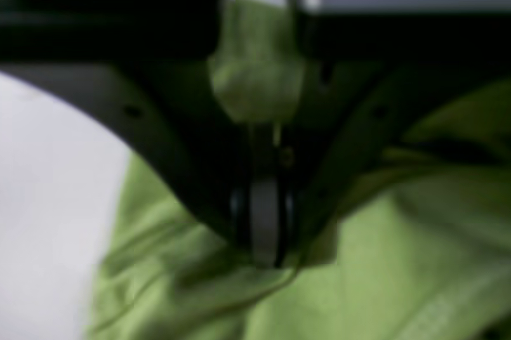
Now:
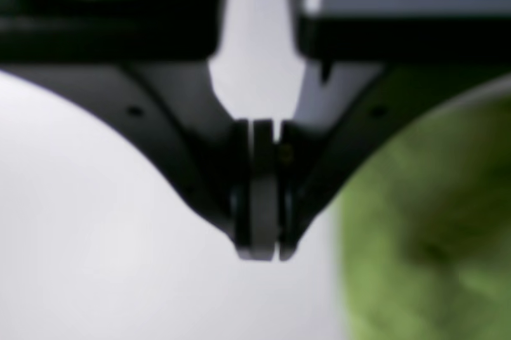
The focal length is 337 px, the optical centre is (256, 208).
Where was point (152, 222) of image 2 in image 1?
out of view
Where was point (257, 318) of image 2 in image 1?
out of view
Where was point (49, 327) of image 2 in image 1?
out of view
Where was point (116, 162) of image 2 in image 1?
out of view
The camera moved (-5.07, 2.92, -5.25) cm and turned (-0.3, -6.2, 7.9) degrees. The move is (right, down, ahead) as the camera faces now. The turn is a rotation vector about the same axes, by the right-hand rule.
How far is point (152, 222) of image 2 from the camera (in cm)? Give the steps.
Same point in image 1: out of view, so can't triangulate
Depth by eye ≈ 19.2 cm
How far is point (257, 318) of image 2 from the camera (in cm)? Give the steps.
Same point in image 1: out of view, so can't triangulate
Depth by eye ≈ 19.8 cm
